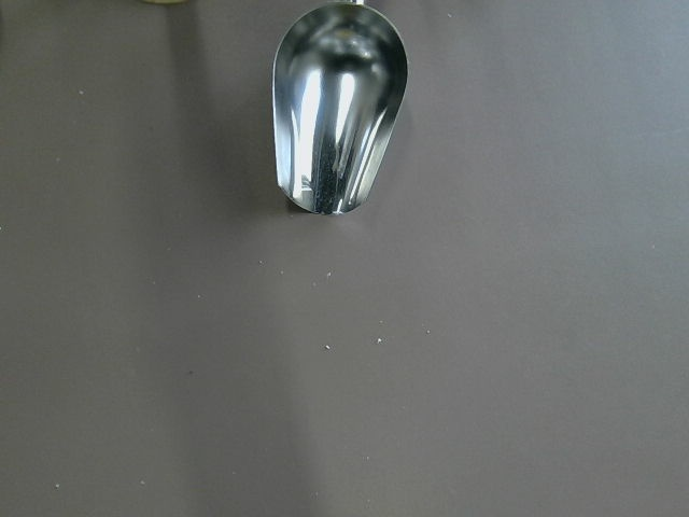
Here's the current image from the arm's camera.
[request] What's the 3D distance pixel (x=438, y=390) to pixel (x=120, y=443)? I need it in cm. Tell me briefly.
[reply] Between pixel (x=438, y=390) and pixel (x=120, y=443), the distance is 24.5 cm.
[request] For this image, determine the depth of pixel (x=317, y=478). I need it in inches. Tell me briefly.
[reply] Pixel (x=317, y=478) is at a depth of 14.7 in.
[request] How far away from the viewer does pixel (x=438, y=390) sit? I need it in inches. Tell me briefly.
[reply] Pixel (x=438, y=390) has a depth from the camera of 14.8 in.
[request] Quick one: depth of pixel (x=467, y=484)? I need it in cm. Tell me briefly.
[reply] Pixel (x=467, y=484) has a depth from the camera of 37.1 cm.
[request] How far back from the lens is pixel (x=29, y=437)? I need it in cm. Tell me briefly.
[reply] The distance between the lens and pixel (x=29, y=437) is 37.9 cm.
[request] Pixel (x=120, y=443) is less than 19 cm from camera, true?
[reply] nope
